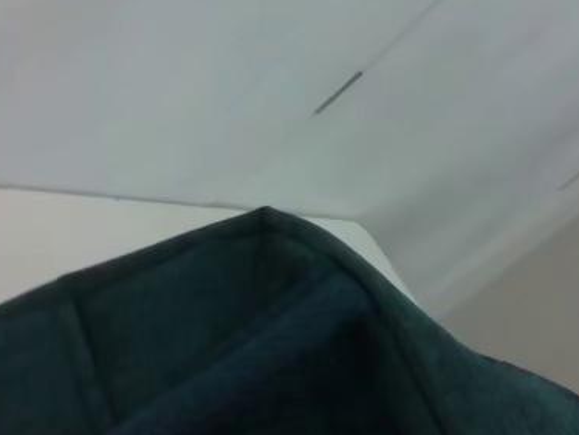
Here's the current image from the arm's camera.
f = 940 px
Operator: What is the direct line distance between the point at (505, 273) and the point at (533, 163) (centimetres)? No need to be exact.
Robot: 65
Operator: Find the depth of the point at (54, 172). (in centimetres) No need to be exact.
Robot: 52
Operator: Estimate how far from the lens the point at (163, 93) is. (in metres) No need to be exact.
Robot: 0.51
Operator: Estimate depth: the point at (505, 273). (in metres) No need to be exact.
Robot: 1.73
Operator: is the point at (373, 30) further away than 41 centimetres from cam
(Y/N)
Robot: Y
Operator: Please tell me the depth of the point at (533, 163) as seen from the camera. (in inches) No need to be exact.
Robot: 44
